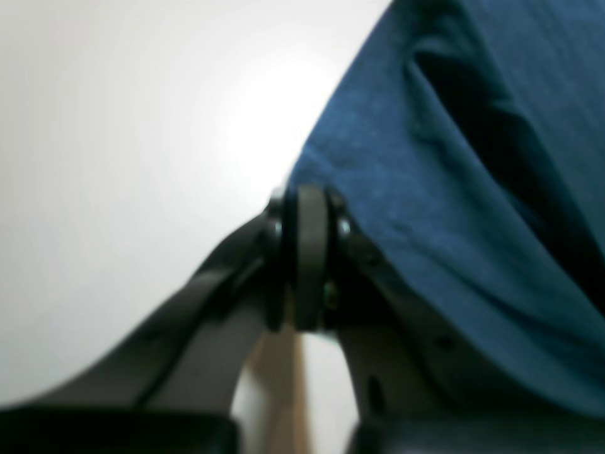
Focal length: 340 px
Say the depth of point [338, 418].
~12.8 centimetres
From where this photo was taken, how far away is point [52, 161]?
~13.0 centimetres
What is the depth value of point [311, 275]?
~10.1 centimetres
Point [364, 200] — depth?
~14.4 centimetres
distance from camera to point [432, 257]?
~14.5 centimetres
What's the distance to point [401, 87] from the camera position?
~15.9 centimetres
